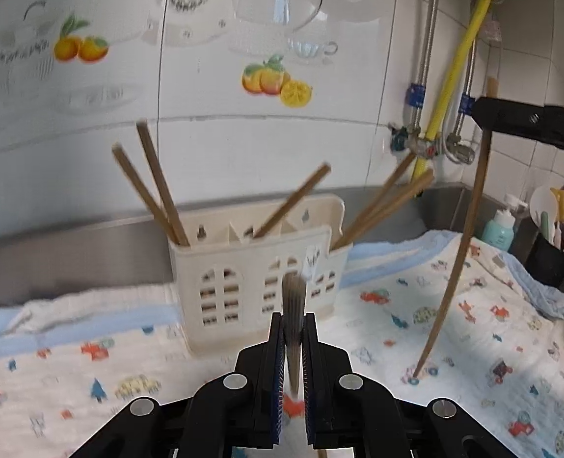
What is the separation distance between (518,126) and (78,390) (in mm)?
421

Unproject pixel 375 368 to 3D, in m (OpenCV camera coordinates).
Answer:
(0.105, 0.158, 0.306)

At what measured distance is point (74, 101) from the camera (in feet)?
0.83

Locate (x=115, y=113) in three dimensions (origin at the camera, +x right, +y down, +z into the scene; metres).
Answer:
(-0.188, -0.132, 0.285)

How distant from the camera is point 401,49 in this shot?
1.328 feet

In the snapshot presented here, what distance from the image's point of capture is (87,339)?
28.9 centimetres

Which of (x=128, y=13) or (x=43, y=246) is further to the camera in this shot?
(x=43, y=246)

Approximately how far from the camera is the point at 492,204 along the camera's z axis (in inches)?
21.75

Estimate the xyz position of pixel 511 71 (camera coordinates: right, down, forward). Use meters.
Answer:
(0.495, -0.357, 0.453)

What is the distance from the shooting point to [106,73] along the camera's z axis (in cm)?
25.8

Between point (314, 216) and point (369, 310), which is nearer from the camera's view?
point (314, 216)

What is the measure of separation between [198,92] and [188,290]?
22.3 cm

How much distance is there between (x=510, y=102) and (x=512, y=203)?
19.08 inches

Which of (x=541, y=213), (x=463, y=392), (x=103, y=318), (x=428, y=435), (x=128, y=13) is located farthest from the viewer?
(x=541, y=213)

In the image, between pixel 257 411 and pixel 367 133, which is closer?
pixel 257 411

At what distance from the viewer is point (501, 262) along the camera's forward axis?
0.48 meters

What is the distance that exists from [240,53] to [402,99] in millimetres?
288

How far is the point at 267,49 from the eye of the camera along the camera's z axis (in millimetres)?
328

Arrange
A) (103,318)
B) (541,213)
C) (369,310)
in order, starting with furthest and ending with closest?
(541,213)
(369,310)
(103,318)

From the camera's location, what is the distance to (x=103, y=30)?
0.757 feet

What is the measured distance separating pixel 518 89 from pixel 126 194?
29.63 inches

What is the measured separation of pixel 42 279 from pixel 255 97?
1.172ft

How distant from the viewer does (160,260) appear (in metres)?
0.36
